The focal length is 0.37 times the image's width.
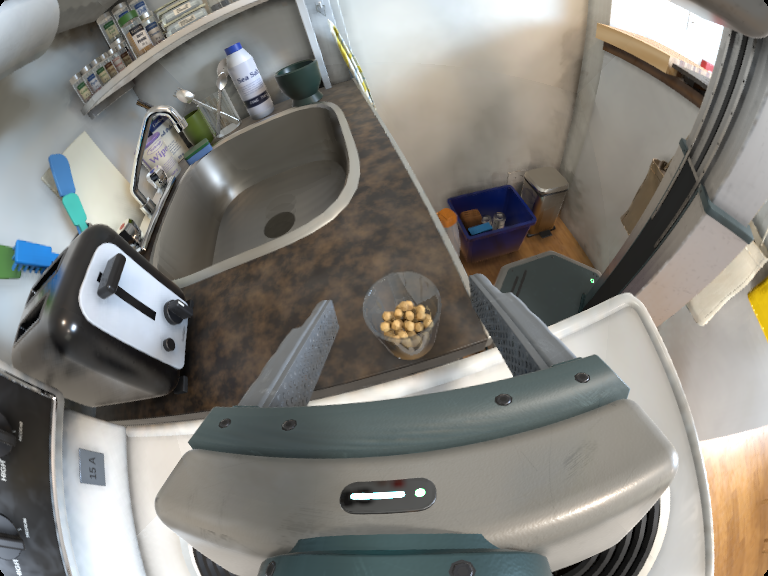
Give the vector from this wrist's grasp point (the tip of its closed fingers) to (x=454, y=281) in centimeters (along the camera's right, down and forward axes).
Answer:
(5.5, -1.7, 6.3)

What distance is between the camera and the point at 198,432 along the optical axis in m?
0.070

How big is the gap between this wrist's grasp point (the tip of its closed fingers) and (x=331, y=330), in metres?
0.054

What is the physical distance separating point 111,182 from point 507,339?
0.723 meters

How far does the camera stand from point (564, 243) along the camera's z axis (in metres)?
1.283

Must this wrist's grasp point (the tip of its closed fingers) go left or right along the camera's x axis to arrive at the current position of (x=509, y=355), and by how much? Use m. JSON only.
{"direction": "right", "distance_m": 0.046}

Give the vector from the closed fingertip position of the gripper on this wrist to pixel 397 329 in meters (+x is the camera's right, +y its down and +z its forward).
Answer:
(-0.002, 0.022, 0.019)

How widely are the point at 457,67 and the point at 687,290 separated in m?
0.922

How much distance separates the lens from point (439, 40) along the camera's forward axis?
65.8cm

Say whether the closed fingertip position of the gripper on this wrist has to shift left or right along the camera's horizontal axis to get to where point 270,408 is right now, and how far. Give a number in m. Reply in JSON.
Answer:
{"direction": "left", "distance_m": 0.049}

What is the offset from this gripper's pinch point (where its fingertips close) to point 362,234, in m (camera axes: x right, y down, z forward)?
(-0.038, -0.071, 0.114)

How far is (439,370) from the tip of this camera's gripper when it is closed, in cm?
6.2

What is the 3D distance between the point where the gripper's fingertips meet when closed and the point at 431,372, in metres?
0.061

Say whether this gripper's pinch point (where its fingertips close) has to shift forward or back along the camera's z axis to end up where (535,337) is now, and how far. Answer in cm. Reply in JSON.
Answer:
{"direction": "back", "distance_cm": 10.2}

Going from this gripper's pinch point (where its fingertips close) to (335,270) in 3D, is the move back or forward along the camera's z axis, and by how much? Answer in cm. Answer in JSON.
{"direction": "forward", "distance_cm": 9.5}

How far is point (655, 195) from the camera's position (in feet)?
1.393

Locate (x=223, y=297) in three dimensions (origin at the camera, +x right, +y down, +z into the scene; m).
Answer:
(-0.197, 0.012, 0.315)

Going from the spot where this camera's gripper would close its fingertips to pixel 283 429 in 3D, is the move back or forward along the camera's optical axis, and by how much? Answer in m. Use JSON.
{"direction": "back", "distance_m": 0.138}

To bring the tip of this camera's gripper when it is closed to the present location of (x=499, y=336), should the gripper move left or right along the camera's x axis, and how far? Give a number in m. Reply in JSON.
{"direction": "right", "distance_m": 0.046}

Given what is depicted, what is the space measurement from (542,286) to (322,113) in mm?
886
